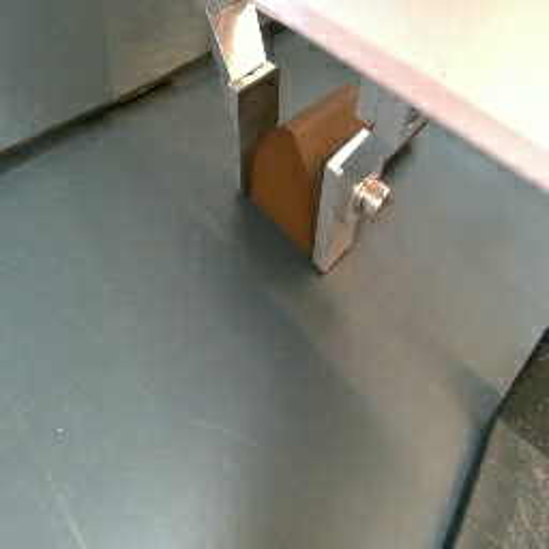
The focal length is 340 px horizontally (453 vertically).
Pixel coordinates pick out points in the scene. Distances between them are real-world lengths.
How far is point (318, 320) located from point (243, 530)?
59 mm

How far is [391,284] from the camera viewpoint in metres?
0.138

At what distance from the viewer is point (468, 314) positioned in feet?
0.432

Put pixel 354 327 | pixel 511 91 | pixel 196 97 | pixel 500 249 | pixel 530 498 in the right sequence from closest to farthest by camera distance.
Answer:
pixel 511 91
pixel 530 498
pixel 354 327
pixel 500 249
pixel 196 97

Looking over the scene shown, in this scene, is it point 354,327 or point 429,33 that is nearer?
point 429,33

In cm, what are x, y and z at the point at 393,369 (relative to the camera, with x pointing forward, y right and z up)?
(11.8, 4.4, -2.5)

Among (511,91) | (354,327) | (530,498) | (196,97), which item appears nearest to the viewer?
(511,91)

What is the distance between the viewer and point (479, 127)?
60 mm

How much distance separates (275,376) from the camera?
115 millimetres

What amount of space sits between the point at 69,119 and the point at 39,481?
0.441 ft

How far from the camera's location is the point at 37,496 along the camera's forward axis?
0.303 feet

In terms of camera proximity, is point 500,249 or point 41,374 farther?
point 500,249

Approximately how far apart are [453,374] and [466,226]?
0.065 m

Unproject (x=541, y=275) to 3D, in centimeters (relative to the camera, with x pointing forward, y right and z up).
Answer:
(14.4, 11.9, 0.0)

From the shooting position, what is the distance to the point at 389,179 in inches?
6.81

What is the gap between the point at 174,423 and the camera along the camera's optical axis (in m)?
0.105

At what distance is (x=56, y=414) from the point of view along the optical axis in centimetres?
10.4

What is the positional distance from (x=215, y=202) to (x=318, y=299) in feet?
0.197

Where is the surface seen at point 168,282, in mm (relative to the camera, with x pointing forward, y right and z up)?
(132, -39, -2)

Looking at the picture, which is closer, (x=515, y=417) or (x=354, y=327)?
(x=515, y=417)

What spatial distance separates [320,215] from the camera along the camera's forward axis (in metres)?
0.125

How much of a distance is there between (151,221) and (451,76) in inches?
4.80

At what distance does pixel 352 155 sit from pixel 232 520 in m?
0.093
